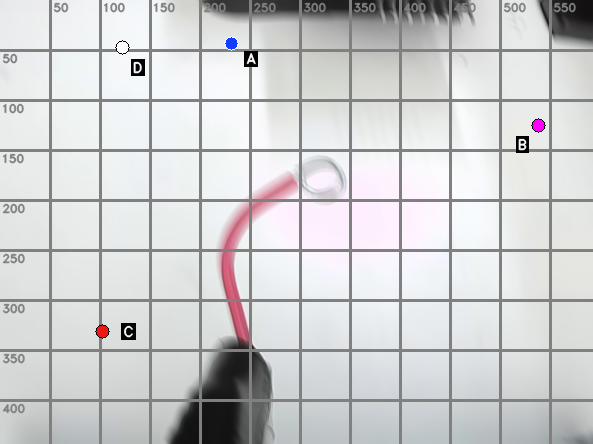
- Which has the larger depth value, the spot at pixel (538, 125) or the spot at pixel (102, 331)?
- The spot at pixel (538, 125).
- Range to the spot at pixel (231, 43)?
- 12.1 in.
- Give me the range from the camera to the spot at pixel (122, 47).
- 12.0 in.
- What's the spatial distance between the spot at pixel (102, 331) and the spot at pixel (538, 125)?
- 8.8 in.
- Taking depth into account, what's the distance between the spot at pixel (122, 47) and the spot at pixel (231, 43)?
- 2.3 in.
